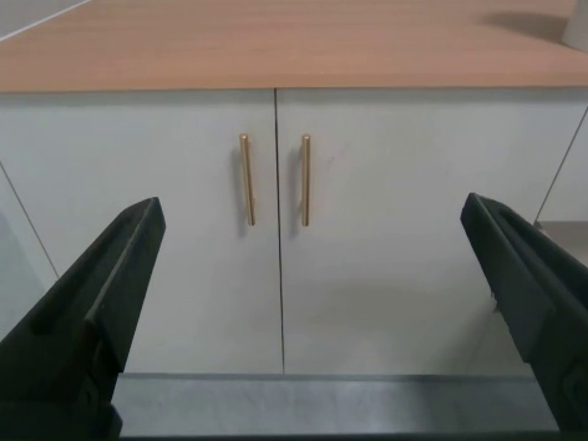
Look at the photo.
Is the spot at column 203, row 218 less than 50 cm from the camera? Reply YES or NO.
NO

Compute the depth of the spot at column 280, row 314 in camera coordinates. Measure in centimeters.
about 77.5 cm

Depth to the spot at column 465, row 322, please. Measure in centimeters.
about 79.0 cm

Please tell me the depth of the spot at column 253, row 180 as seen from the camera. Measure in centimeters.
about 58.2 cm

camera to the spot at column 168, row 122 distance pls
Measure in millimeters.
about 526 mm

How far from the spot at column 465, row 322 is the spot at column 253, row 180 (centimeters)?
about 50.9 cm

